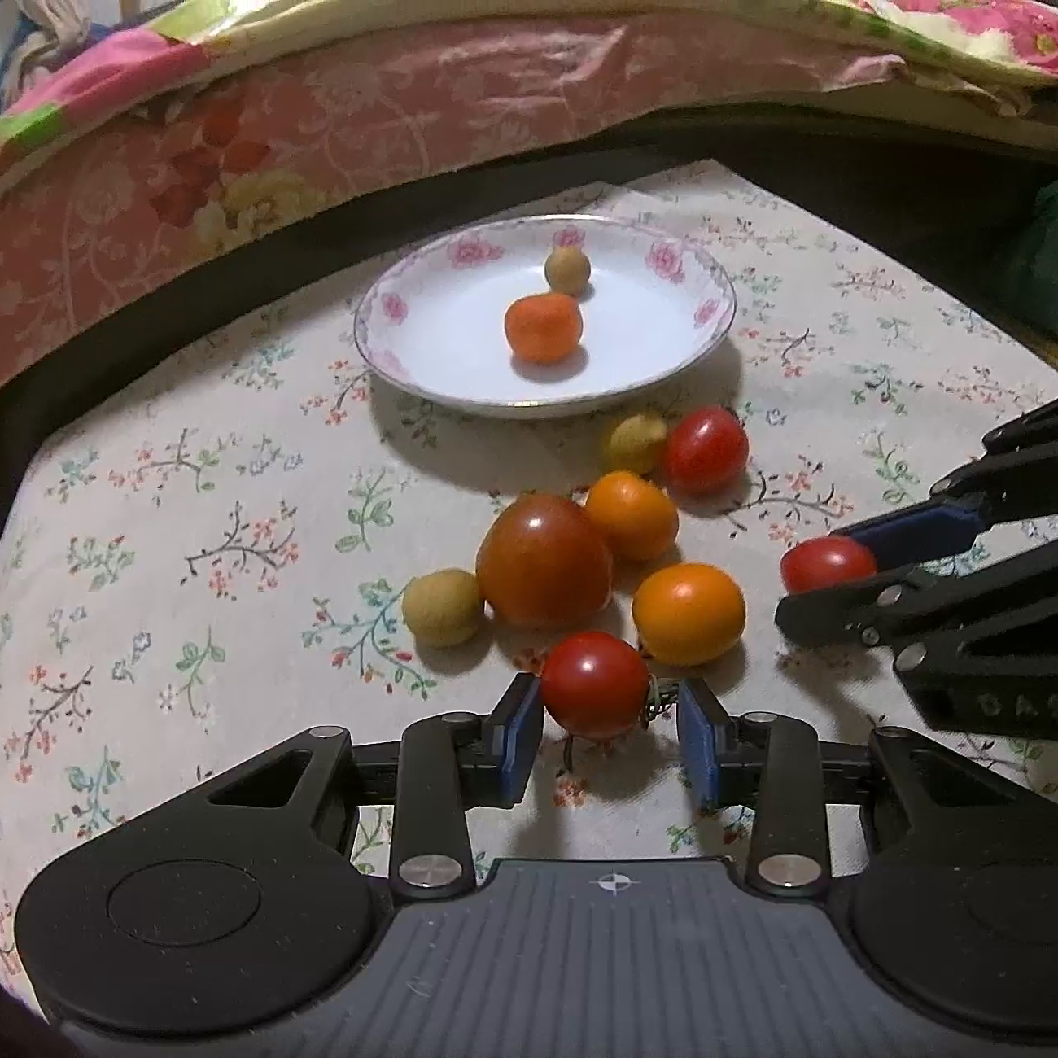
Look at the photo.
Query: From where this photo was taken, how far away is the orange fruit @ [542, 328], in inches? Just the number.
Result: 9.9
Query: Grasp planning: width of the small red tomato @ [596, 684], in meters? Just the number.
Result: 0.027
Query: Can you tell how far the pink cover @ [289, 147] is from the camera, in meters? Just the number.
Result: 0.260
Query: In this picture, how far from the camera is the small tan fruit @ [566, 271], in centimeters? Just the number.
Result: 29.3
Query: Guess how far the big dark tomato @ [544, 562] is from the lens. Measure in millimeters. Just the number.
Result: 168
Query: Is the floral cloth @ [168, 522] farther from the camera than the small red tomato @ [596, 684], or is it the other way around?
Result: floral cloth
